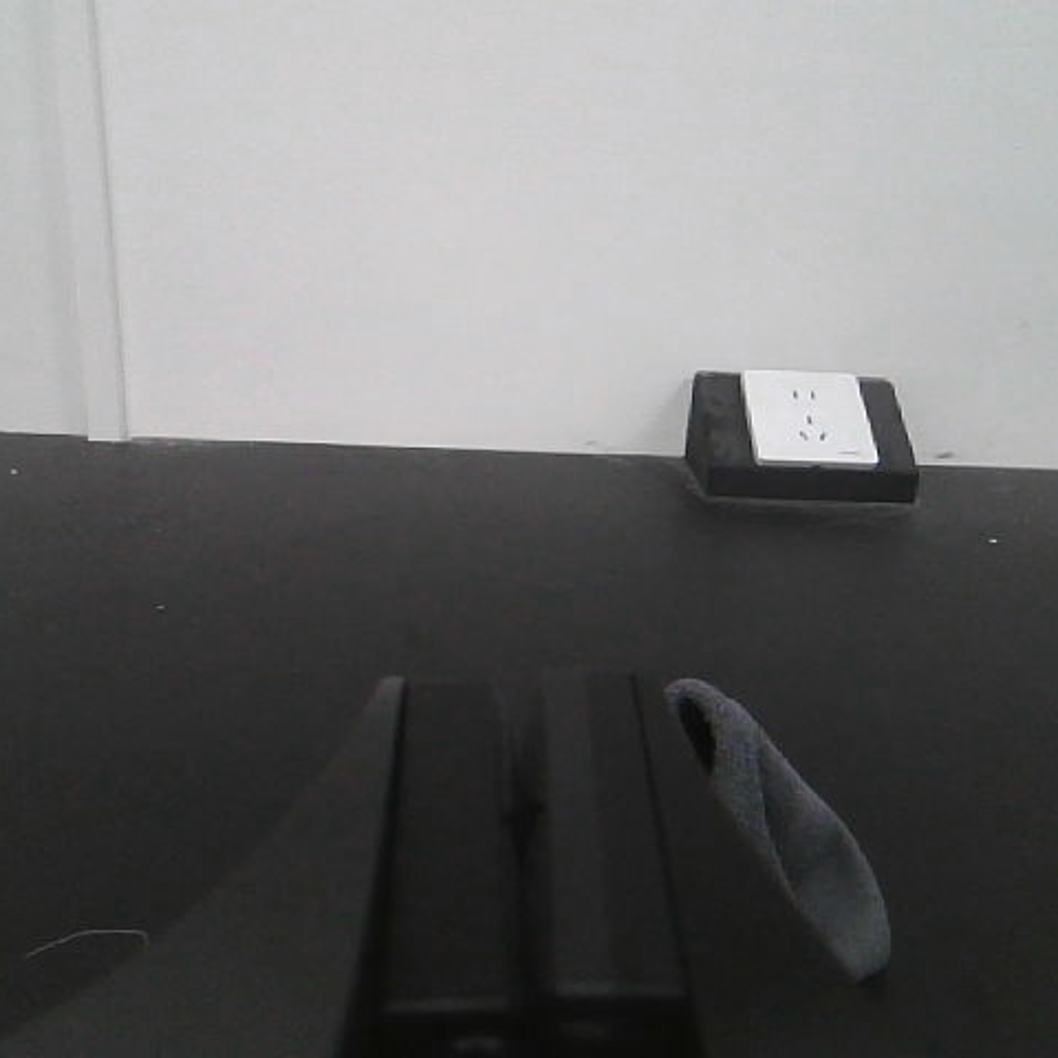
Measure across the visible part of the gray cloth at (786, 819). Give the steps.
Physical span ≈ 10.5 cm
Edge pixels: (693, 679), (885, 967)
Apparent span = √((885 − 693)² + (967 − 679)²) = 346 px
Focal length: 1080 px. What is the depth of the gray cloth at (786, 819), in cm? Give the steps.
Depth = focal length × physical span ÷ apparent span = 1080 × 10.5 ÷ 346 = 32.8 cm
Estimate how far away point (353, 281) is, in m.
0.786
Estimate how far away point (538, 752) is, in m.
0.101
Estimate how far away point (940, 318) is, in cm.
81.5
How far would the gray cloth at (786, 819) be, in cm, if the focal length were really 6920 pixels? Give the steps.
Depth = focal length × physical span ÷ apparent span = 6920 × 10.5 ÷ 346 = 210.0 cm
